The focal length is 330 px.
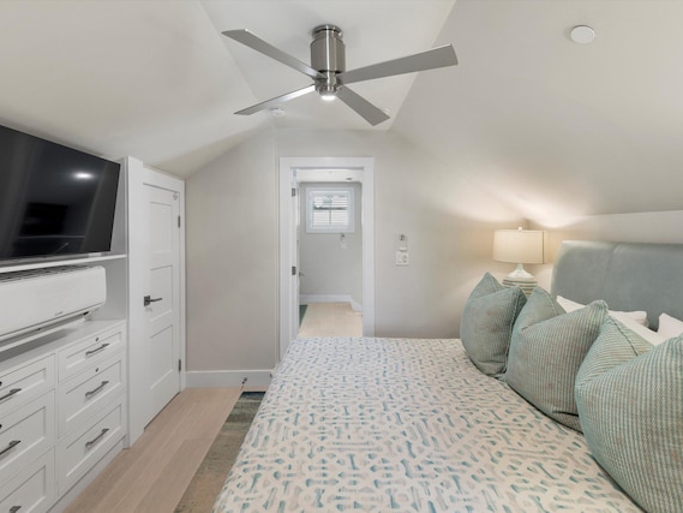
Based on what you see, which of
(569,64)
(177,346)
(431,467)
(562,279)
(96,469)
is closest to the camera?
(431,467)

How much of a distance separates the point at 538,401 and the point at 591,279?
1159 mm

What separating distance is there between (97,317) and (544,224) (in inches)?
144

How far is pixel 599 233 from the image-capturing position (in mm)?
2277

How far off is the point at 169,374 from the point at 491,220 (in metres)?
3.37

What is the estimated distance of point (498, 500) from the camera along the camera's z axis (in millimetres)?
934

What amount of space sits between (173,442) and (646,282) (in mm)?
3129

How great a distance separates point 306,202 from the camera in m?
6.44

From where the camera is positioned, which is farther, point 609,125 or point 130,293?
point 130,293

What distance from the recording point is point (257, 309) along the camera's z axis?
3260 mm

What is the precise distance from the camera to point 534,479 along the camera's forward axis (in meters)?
1.01

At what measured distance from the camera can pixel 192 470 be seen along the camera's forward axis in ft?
6.91

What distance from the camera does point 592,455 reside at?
111cm

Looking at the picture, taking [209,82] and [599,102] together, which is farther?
[209,82]

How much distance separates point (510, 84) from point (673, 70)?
0.67 metres

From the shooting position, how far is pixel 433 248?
330 cm

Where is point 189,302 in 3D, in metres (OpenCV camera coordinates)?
(-1.49, 0.44, 3.24)

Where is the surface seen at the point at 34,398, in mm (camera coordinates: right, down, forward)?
(-1467, 676, 1591)

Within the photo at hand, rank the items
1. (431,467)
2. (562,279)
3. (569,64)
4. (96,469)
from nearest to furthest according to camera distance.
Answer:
(431,467) < (569,64) < (96,469) < (562,279)

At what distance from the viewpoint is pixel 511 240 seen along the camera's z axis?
281 cm

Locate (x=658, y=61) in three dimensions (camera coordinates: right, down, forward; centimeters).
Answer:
(113, -69, 116)

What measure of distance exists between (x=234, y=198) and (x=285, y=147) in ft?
2.33
